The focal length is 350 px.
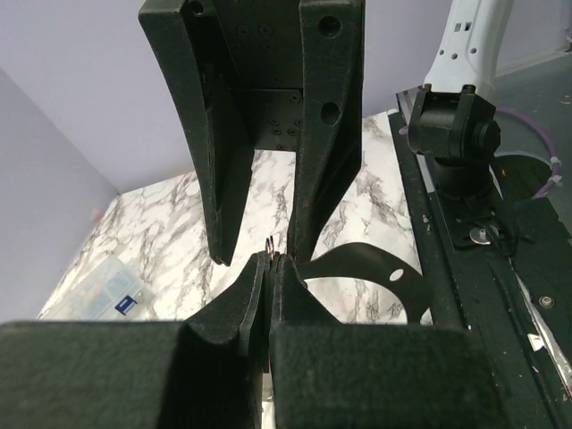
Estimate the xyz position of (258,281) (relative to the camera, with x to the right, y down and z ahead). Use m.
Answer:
(-0.009, 0.019, 0.109)

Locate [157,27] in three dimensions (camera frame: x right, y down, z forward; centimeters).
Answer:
(-5.2, -7.6, 13.8)

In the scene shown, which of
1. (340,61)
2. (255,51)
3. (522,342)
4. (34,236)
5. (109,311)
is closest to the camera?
(340,61)

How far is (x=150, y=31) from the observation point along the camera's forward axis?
0.139 m

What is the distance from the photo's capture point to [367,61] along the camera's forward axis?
0.661 meters

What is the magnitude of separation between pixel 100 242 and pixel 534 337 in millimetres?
797

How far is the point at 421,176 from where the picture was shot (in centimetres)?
52.6

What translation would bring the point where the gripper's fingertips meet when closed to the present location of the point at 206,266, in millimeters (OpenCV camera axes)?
(-128, 60, 427)

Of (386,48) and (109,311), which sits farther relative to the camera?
(386,48)

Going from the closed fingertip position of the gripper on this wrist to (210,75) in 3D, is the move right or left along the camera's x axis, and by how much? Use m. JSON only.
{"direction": "left", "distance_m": 0.028}

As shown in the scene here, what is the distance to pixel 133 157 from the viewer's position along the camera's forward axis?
2.835 ft

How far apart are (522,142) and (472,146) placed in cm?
18.4

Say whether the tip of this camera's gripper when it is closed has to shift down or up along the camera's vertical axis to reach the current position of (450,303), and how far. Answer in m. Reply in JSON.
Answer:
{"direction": "down", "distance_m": 0.073}

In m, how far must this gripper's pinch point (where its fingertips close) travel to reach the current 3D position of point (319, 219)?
0.043

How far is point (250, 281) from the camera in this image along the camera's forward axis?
0.109 metres

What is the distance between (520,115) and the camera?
1.728 ft

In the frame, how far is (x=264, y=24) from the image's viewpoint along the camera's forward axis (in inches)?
5.55

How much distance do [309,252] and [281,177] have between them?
0.510 m

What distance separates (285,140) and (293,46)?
0.208 ft

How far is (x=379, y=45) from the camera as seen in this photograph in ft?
2.096

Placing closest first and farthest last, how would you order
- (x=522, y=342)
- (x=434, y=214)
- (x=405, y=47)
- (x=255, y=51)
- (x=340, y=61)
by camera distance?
(x=340, y=61), (x=255, y=51), (x=522, y=342), (x=434, y=214), (x=405, y=47)

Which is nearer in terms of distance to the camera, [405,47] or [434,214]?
[434,214]

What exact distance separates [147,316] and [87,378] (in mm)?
573

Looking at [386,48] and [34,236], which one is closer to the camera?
[386,48]

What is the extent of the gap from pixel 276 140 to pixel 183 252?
0.471m

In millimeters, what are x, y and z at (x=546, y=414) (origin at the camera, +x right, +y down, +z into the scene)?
(209, 159, 282)

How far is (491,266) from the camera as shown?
0.385 m
